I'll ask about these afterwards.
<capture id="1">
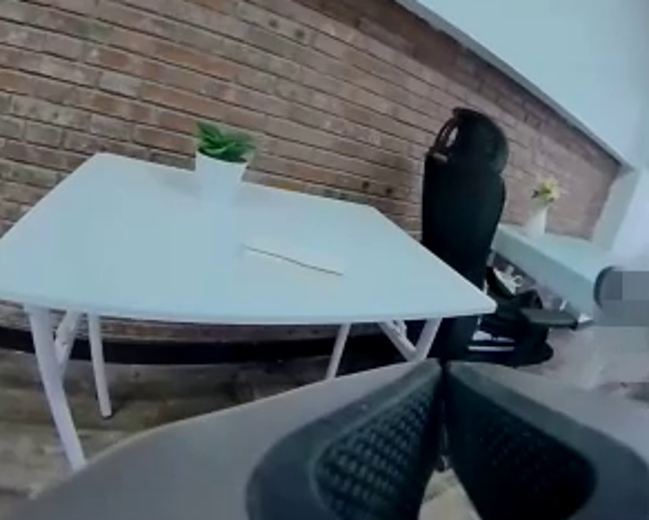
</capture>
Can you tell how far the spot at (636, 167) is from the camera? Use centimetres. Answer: about 176.2 cm
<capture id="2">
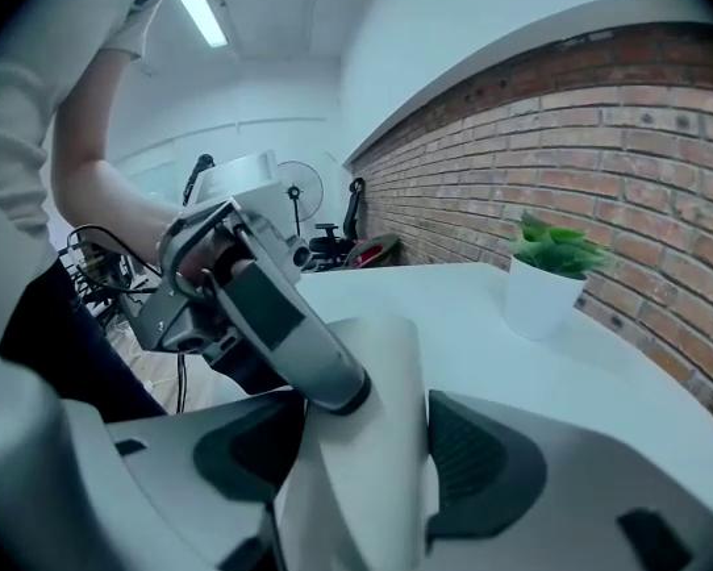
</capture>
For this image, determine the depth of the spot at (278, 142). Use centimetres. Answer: about 246.9 cm
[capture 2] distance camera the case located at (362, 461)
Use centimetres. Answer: about 5.8 cm
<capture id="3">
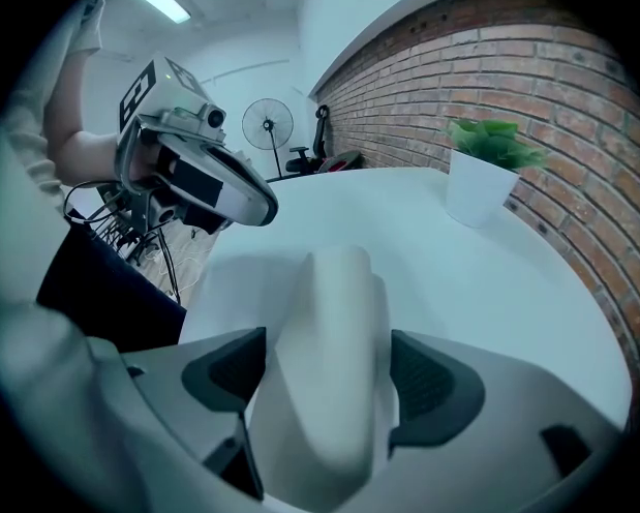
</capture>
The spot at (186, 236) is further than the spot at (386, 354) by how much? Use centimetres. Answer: about 200.5 cm
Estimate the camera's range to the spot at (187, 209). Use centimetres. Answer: about 12.3 cm
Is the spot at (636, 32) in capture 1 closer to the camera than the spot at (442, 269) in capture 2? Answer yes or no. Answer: no
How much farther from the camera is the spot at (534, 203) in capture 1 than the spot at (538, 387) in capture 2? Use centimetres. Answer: 126.3 cm
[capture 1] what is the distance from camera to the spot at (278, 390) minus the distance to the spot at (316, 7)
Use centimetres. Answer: about 46.3 cm
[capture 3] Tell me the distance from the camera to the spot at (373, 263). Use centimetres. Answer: about 15.7 cm
